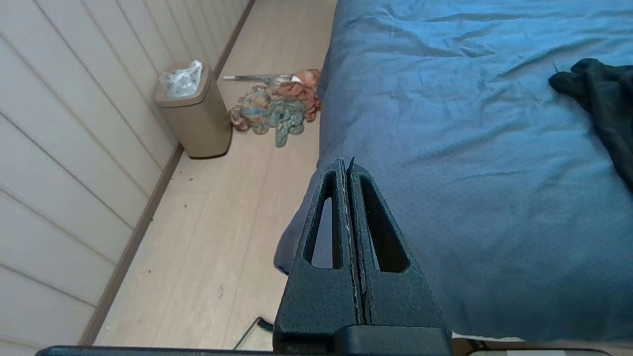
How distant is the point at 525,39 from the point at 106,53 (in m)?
1.041

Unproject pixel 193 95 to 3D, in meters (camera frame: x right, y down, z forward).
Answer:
(-0.418, -0.290, 1.067)

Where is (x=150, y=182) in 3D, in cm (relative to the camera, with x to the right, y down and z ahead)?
(-58.6, -0.1, 111.1)

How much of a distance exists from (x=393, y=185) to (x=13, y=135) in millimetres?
800

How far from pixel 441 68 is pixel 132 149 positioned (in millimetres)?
934

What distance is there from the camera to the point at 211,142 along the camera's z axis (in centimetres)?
120.2

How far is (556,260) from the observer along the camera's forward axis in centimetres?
38.6

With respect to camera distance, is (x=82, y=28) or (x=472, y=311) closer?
(x=472, y=311)

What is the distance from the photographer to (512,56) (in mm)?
580

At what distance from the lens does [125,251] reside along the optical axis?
1.005 meters

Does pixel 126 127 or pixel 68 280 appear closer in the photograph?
pixel 68 280

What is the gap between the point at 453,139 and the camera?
468mm

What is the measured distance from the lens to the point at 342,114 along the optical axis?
548mm

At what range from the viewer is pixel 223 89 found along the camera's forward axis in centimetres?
151.1

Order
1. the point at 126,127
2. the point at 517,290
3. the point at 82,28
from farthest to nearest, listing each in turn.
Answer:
the point at 126,127, the point at 82,28, the point at 517,290

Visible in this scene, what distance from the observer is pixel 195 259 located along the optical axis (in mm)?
1009

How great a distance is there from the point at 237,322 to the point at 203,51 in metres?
1.143

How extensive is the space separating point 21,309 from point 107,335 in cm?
25.5

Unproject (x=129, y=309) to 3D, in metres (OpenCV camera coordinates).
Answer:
(-0.561, 0.375, 0.946)

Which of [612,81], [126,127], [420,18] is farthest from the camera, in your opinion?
[126,127]

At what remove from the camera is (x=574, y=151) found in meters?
0.442

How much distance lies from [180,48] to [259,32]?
61.6cm

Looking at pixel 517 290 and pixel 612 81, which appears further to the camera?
pixel 612 81
